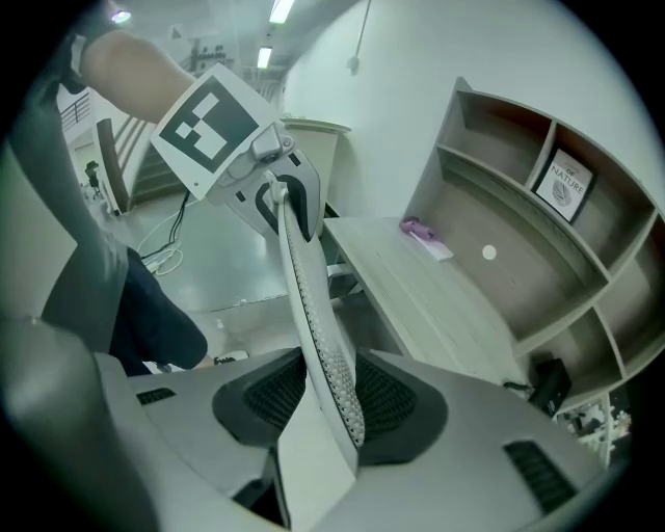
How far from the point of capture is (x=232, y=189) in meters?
0.130

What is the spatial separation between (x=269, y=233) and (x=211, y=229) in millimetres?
1240

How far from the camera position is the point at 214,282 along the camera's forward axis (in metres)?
0.749

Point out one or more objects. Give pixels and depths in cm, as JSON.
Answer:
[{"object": "backrest", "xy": [311, 302], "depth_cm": 11.3}]

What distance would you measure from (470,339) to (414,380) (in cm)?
40.4

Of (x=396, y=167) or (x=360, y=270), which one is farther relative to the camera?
(x=396, y=167)

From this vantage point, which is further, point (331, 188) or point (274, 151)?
point (331, 188)

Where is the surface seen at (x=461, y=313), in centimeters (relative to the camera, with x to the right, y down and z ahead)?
(35.2, 11.8, 34.5)

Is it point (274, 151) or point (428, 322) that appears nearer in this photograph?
point (274, 151)

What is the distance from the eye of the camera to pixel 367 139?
0.820m

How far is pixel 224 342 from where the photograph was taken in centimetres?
76.2

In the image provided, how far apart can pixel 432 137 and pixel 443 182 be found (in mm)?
219

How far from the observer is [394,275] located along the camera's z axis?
39.6 cm

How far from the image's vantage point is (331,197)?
1.382 m

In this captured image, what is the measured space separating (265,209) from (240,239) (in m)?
1.030

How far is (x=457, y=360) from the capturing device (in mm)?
252

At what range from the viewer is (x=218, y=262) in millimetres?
842

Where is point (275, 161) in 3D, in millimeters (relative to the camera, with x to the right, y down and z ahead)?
(-55, -107, 131)
